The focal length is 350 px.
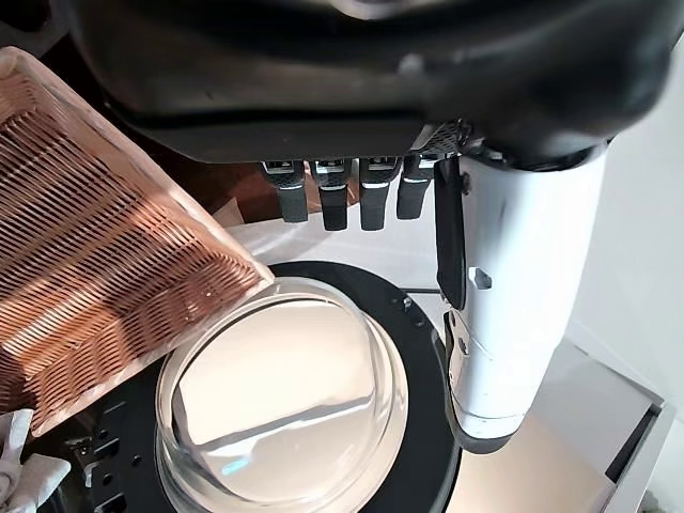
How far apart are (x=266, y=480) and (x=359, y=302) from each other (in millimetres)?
236

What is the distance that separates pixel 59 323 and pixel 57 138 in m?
0.201

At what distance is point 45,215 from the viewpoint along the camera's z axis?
292mm

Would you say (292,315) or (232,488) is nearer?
(232,488)

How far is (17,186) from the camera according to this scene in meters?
0.270

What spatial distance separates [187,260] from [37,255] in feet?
0.407

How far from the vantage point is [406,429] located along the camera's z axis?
1.107 feet

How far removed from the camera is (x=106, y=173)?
290mm

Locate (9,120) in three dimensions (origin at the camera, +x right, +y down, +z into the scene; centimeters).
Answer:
(-24.2, -9.3, 24.2)

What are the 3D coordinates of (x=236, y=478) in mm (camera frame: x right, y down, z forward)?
(-104, 205, 313)

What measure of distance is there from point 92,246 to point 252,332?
0.204 meters

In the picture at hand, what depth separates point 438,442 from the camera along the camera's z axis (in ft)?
1.061

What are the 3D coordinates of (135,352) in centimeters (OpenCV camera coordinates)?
(-22.7, 10.5, 36.2)

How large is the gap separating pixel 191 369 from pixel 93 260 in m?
0.170

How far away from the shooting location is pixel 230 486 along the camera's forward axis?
0.305 m

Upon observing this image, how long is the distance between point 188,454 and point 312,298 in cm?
21.7

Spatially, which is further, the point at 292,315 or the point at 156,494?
the point at 292,315

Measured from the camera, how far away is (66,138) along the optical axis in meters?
0.262

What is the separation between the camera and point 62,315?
351 mm

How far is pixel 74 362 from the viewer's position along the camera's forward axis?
1.228ft
